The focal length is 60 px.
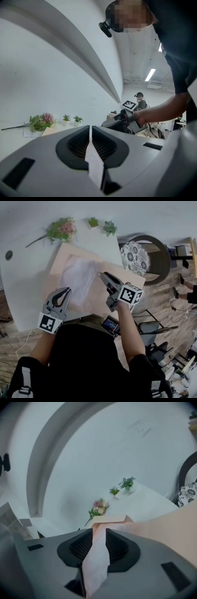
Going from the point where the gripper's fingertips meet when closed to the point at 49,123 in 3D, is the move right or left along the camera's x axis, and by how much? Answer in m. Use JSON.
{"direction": "left", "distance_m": 0.276}

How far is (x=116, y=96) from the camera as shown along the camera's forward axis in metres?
2.489

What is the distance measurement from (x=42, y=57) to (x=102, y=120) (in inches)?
60.60

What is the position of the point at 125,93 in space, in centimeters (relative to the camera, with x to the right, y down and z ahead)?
(214.2, -43.7, 449.8)

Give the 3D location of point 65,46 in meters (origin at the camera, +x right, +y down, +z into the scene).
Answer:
(-0.265, -0.451, 0.339)

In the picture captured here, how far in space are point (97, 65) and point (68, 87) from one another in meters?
0.495

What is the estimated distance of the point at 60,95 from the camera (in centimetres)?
39.4

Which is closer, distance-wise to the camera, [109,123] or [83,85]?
[109,123]

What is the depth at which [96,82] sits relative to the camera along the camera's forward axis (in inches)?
35.73

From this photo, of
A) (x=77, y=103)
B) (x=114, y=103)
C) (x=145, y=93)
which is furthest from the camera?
(x=145, y=93)

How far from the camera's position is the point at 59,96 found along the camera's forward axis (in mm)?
389

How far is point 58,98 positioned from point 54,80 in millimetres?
139

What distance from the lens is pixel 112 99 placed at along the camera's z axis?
210.6 cm

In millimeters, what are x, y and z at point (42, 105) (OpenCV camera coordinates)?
(-359, 49, 278)

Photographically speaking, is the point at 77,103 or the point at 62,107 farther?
the point at 77,103

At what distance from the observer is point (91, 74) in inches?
28.99

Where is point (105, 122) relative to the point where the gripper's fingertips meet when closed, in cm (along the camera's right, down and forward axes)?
(3.7, 5.5, 13.8)

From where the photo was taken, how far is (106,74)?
2.987 feet

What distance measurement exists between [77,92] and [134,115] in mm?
510

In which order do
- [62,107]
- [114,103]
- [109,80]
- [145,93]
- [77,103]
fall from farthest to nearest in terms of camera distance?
1. [145,93]
2. [114,103]
3. [109,80]
4. [77,103]
5. [62,107]

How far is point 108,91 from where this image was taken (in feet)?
5.056

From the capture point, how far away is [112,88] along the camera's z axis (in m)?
1.537

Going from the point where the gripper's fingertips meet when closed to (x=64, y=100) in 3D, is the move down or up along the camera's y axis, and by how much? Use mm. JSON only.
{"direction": "up", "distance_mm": 33}

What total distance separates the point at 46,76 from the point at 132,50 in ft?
9.832

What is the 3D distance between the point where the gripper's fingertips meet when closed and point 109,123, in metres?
0.147

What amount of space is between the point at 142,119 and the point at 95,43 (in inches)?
29.02

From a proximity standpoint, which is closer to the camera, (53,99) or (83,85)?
(53,99)
